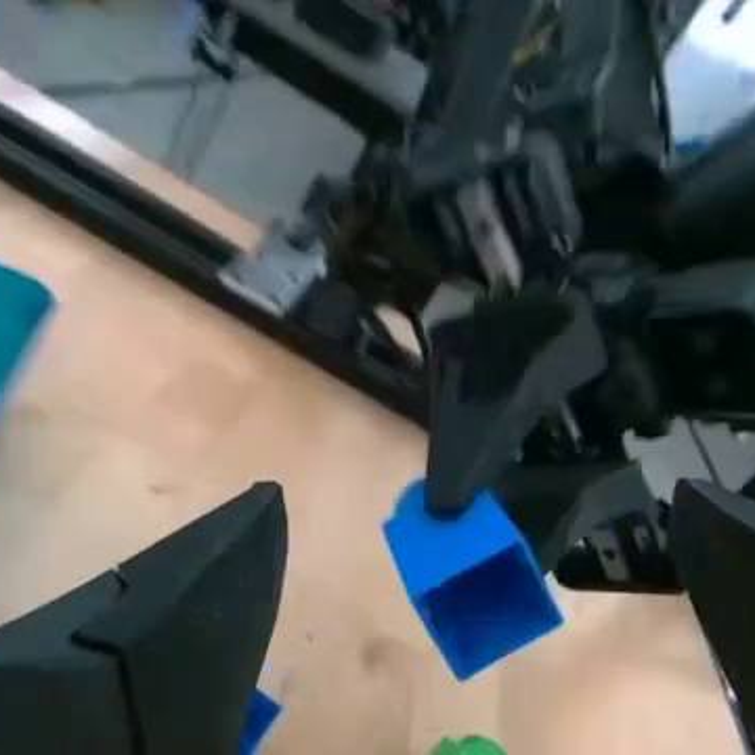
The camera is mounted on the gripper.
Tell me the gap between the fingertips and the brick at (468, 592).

around 7.8 cm

